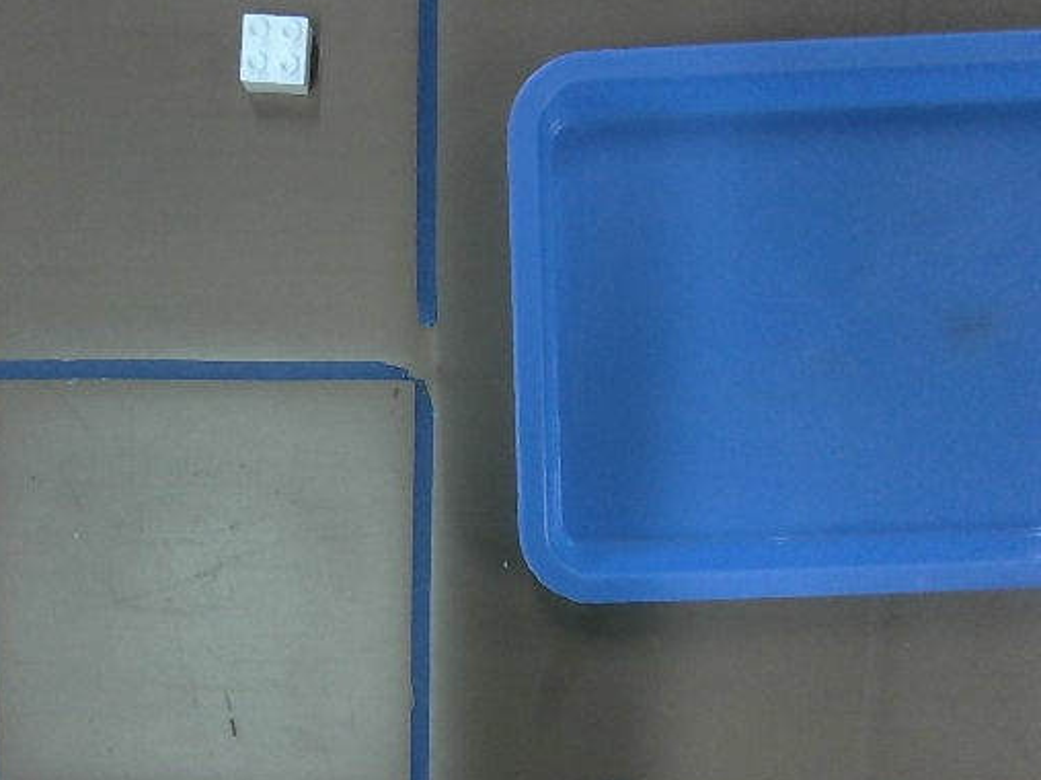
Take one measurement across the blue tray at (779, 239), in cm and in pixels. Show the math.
Physical size: about 26.2 cm
Edge pixels: (773, 43), (788, 593)
Size in pixels = sqrt((788 - 773)^2 + (593 - 43)^2) = 550 px
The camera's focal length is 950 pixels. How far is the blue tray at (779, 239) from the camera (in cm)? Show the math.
Distance = focal length * physical size / size in pixels = 950 * 26.2 / 550 = 45.3 cm
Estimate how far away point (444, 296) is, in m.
0.49
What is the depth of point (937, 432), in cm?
48.7
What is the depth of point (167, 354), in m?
0.50
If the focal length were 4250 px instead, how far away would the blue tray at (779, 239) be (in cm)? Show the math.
Distance = focal length * physical size / size in pixels = 4250 * 26.2 / 550 = 202.5 cm
